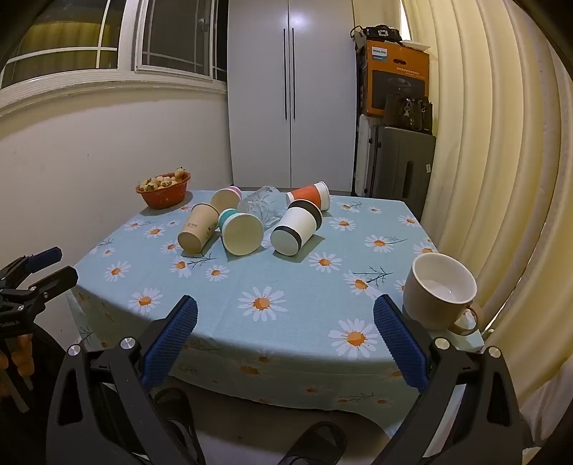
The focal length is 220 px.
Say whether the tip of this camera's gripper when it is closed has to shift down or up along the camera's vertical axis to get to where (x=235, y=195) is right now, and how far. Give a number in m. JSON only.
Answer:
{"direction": "up", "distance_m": 0.134}

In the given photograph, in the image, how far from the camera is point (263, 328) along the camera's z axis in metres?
0.255

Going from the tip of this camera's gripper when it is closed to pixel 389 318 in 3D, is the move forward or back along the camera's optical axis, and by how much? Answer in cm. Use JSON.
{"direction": "back", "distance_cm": 4.1}

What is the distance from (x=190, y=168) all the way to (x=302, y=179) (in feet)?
2.951

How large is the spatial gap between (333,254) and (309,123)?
1442 millimetres

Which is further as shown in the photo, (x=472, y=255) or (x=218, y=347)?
(x=472, y=255)

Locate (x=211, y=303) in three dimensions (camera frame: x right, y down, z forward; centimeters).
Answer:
(-10.2, 9.4, 29.0)

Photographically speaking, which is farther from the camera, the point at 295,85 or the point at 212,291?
the point at 295,85

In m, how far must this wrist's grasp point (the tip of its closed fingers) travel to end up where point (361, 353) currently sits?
0.157

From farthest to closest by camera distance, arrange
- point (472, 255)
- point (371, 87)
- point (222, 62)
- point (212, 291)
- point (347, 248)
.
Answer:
point (222, 62), point (371, 87), point (472, 255), point (347, 248), point (212, 291)

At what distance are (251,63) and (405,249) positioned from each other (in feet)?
5.656

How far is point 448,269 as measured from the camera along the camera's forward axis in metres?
0.253

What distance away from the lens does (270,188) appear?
48.7cm

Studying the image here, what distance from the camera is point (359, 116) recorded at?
4.622 ft

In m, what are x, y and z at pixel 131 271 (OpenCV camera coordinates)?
(-0.289, 0.064, 0.342)

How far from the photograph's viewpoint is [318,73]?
1284mm

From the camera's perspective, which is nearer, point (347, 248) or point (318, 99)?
point (347, 248)

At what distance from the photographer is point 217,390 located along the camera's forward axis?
361 mm

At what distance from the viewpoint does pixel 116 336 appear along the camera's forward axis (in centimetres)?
33.3

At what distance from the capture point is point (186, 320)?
0.305 ft

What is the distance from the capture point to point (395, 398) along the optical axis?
256mm

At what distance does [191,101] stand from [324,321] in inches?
55.75

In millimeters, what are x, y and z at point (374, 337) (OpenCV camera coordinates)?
(111, 122, 233)

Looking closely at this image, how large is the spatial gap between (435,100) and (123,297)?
1.615 m

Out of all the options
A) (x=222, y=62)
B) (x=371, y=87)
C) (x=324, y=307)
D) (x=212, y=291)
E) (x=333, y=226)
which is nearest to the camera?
(x=324, y=307)

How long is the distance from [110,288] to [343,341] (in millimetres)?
391

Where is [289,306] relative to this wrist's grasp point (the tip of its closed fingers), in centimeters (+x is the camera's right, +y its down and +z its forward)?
(0.7, 5.6, 15.8)
